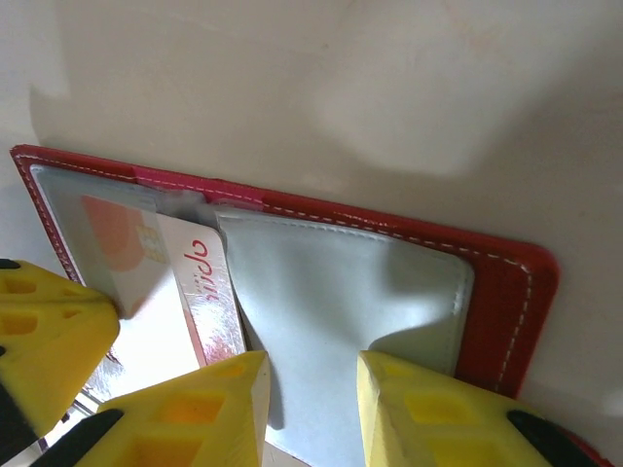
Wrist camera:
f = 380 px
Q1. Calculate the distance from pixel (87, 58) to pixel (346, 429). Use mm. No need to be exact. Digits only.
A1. 124

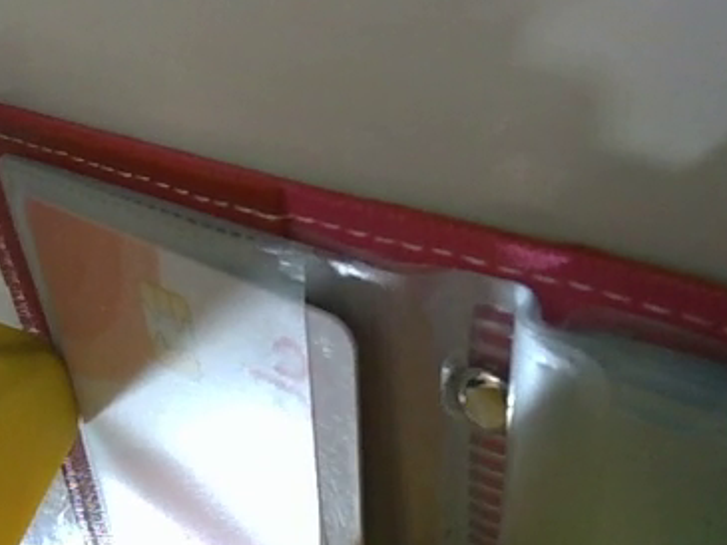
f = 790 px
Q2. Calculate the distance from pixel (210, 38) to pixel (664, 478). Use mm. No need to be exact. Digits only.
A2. 55

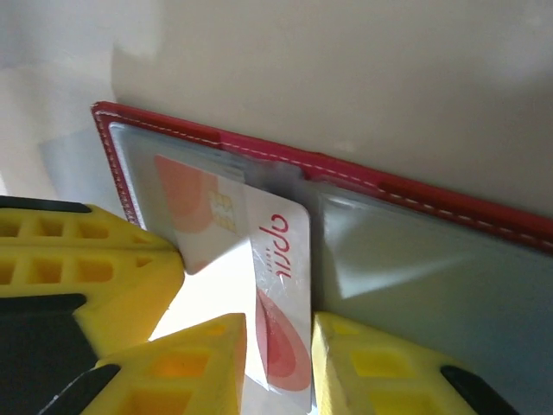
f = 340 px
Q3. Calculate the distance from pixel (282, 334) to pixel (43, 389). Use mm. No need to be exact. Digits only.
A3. 68

